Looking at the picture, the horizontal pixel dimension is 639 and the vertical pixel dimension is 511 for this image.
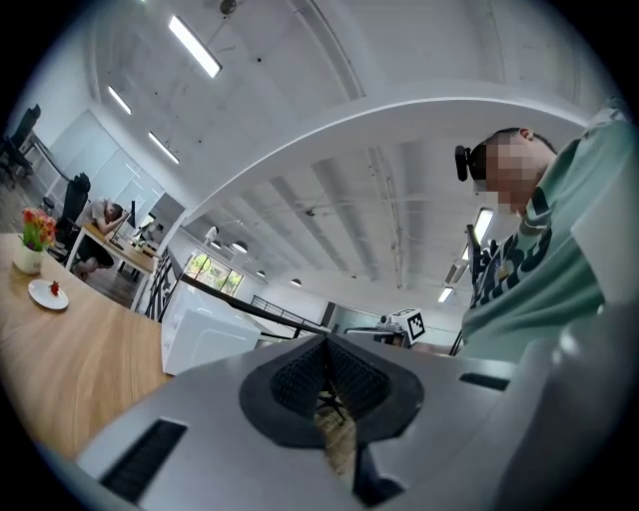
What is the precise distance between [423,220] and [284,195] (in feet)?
10.686

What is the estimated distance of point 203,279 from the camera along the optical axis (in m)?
6.610

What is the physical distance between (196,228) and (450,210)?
901.6 centimetres

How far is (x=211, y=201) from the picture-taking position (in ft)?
7.512

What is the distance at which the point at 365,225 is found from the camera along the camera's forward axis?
142.42 inches

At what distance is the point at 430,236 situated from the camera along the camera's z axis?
108.98 inches

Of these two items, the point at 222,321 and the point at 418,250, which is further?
the point at 418,250

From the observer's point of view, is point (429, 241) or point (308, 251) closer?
point (429, 241)

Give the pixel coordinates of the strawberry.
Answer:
(53, 288)

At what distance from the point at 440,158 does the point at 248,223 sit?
5.974m

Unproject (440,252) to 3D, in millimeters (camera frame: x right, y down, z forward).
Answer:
(2772, -114, 2971)

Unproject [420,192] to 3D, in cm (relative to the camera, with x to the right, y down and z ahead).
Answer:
(163.5, -106.7, 210.9)

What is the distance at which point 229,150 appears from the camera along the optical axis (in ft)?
9.497

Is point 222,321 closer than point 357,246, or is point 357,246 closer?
point 222,321

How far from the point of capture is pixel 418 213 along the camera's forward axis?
2.468 meters

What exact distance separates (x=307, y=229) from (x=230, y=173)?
284.1 centimetres

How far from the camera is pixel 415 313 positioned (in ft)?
1.009

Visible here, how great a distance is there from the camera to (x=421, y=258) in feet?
11.542
